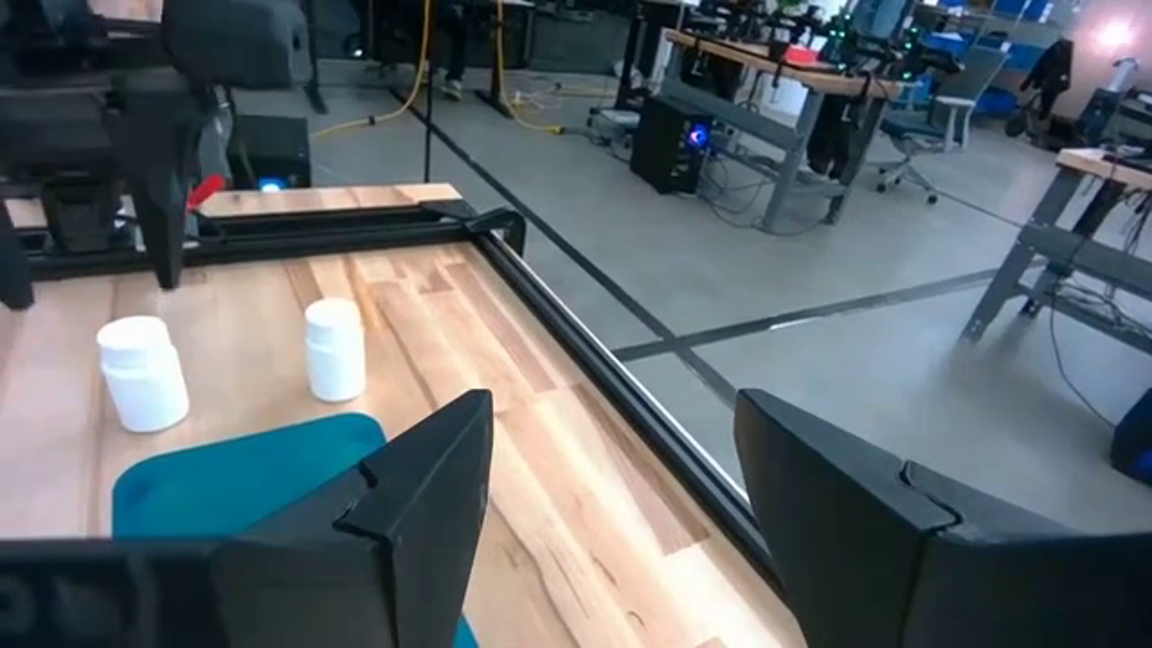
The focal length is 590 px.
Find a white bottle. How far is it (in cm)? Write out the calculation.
Position in the image: (137, 351)
Edge pixels: (125, 319), (161, 428)
Size in pixels = sqrt((161 - 125)**2 + (428 - 319)**2) = 115 px
Actual size ~ 7.6 cm
Distance = focal length * actual size / size in pixels = 590 * 7.6 / 115 = 39.0 cm
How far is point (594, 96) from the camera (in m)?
5.48
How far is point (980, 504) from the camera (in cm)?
6.5
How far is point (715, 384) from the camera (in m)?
2.05
